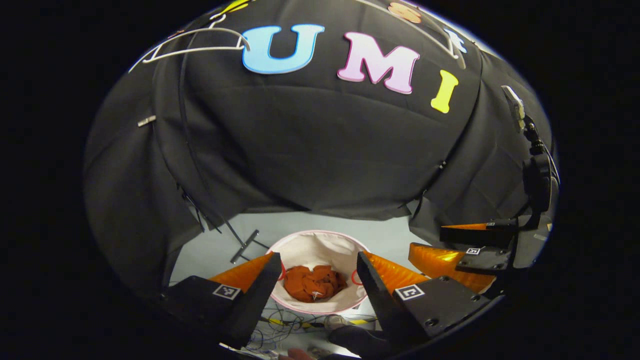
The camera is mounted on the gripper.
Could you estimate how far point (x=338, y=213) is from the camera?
~105.5 cm
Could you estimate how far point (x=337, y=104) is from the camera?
~58.2 cm
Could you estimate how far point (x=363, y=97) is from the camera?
~56.1 cm
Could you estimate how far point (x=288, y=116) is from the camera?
~60.9 cm
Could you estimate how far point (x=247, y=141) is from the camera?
~67.6 cm
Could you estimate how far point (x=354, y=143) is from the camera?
~72.6 cm
